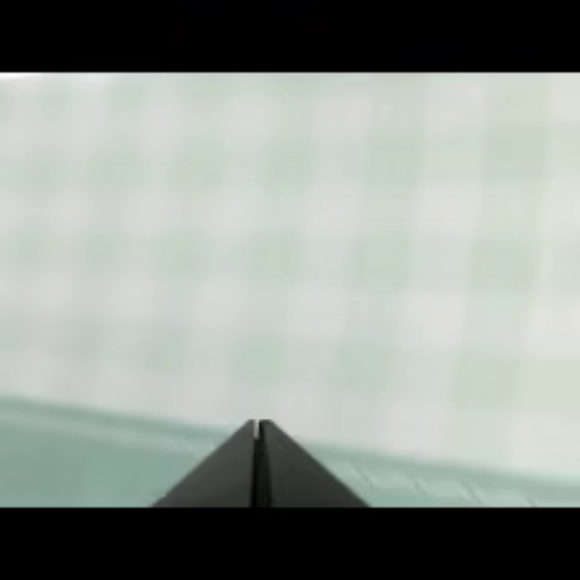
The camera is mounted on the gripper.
Give the depth of pixel [405, 102] relative to the camera. Tell me briefly.
=> About 16.3 in from the camera.
Pixel [363, 449] nearer to the lens than pixel [122, 156]? Write 1 for yes and 0 for no.
=> 1
What distance is pixel [545, 420] from the camera at? Tell me briefly.
=> That's 14.5 in.
In this image, which is closer: pixel [412, 97] or pixel [112, 161]? Tell me briefly.
=> Pixel [412, 97] is nearer.
Tell me the distance from the viewpoint to pixel [477, 156]. Tell me briefly.
=> Looks like 15.6 in.
